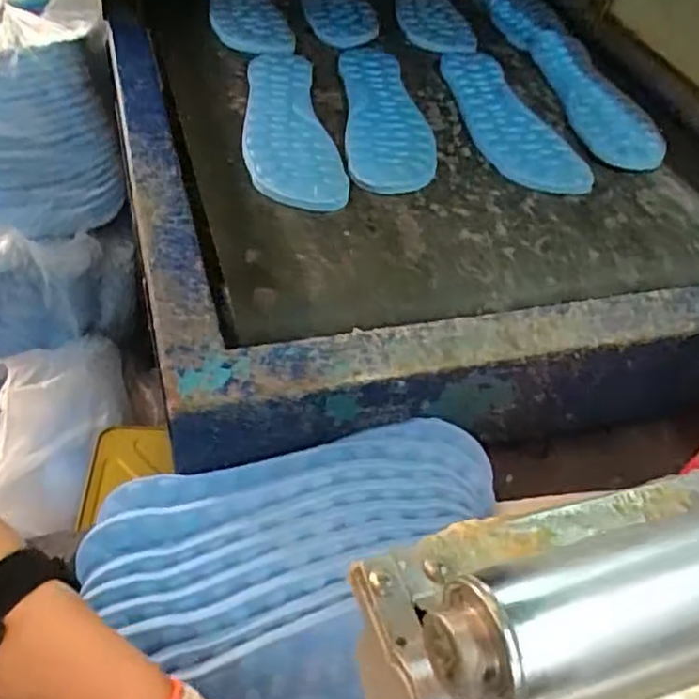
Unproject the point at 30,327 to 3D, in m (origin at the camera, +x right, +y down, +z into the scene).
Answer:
(-0.453, -0.031, 0.971)

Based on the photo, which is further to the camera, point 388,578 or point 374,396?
point 374,396

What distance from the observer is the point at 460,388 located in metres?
0.489

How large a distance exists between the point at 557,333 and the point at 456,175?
202 mm

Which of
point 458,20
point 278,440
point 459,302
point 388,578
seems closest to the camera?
point 388,578

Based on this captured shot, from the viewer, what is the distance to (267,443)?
0.460 meters

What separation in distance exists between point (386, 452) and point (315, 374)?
0.242 feet

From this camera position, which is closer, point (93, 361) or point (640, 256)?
point (640, 256)

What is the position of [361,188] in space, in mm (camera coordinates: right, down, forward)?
(10, -139, 610)

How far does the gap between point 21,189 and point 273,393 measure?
2.174 feet

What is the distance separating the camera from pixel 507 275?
0.564 metres

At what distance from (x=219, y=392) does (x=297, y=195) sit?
21.0cm

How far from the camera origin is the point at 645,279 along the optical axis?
0.596 metres

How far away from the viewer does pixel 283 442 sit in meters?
0.463

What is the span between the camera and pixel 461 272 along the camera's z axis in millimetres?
552

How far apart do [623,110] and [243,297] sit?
49.9 cm

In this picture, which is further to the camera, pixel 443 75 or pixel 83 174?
pixel 83 174

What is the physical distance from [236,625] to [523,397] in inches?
10.19

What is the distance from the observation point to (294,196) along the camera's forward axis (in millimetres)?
566

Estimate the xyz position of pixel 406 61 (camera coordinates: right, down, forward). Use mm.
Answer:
(64, -325, 801)

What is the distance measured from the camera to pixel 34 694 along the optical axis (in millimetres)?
293

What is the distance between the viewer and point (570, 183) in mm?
634

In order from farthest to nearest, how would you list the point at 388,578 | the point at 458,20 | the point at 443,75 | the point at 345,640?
the point at 458,20, the point at 443,75, the point at 345,640, the point at 388,578
